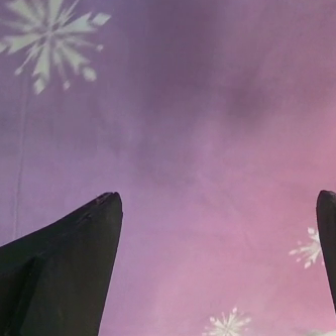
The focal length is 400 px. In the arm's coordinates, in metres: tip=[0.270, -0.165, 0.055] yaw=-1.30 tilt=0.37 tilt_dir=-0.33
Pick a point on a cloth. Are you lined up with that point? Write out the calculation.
Cloth: pixel (220, 110)
Where the gripper would land: (200, 149)
Offset right in the picture ≈ 0.010 m
Offset up in the picture ≈ 0.020 m
Picture right, in the arm's axes = (cos(yaw), sin(yaw)) = (cos(-1.30), sin(-1.30)) = (0.267, -0.964)
Picture up, in the arm's axes = (-sin(yaw), cos(yaw)) = (0.964, 0.267)
Move = offset right × picture right + offset up × picture up = 0.010 × (0.267, -0.964) + 0.020 × (0.964, 0.267) = (0.022, -0.004) m
Goal = tip + move = (0.270, -0.165) + (0.022, -0.004) = (0.292, -0.169) m
Length of the move = √(0.022² + (-0.004)²) = 0.022 m
Lined up (within 0.02 m)? 0.022 ≥ 0.02, so no
